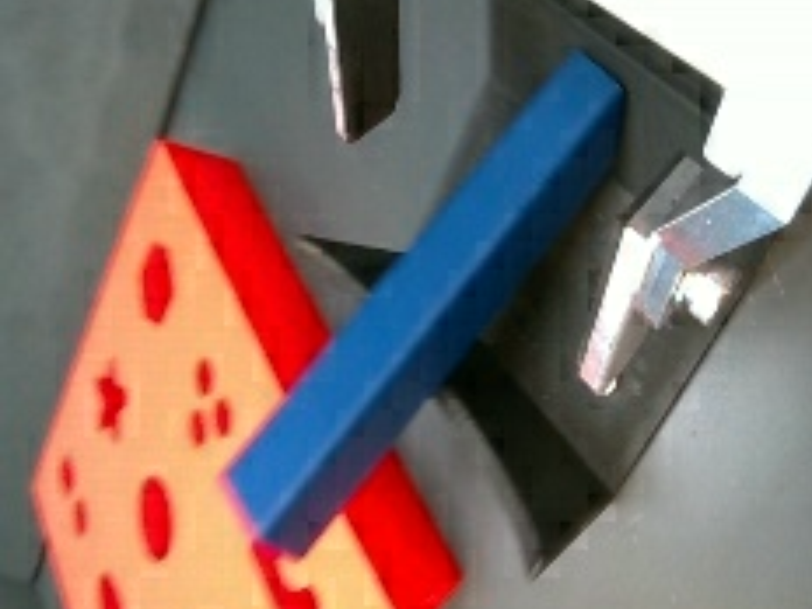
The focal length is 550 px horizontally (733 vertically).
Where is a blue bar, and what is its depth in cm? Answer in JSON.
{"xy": [463, 267], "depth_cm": 16.4}
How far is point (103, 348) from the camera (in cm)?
32.6
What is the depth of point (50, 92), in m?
0.35
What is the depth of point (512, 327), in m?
0.23
